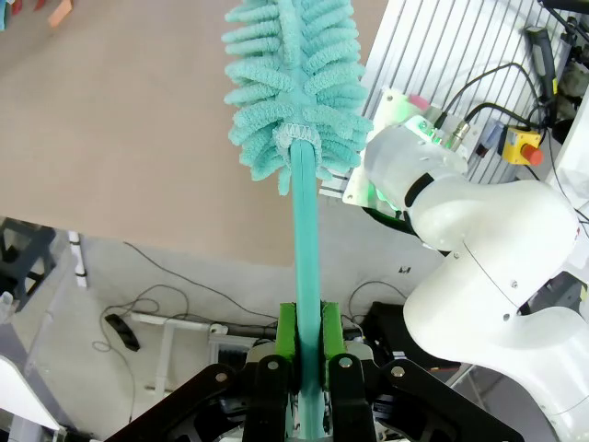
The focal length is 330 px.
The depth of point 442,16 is 0.48 metres.
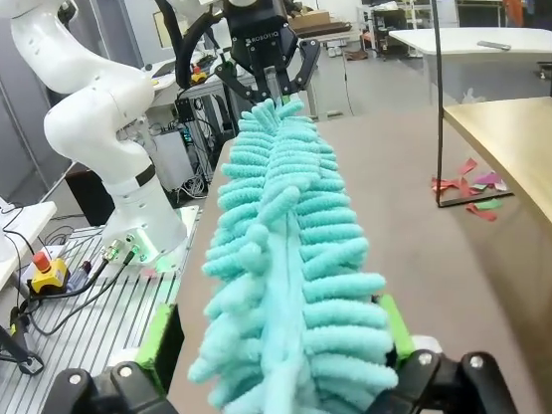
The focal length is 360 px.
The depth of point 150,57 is 5.18 metres.
